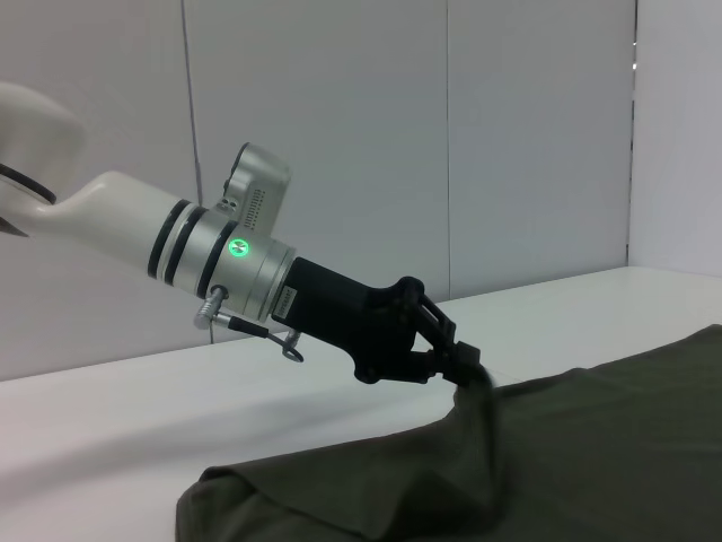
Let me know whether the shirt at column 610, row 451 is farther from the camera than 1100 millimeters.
No.

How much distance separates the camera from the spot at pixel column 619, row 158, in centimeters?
Depth: 122.1 centimeters.

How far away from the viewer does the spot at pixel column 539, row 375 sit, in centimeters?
The depth is 69.7 centimeters.

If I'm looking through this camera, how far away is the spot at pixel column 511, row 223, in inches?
Approximately 44.2 inches.

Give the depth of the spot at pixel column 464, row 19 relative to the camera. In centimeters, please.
Looks like 100.6 centimeters.

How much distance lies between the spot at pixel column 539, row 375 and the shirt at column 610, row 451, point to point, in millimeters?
It's about 189 millimeters.

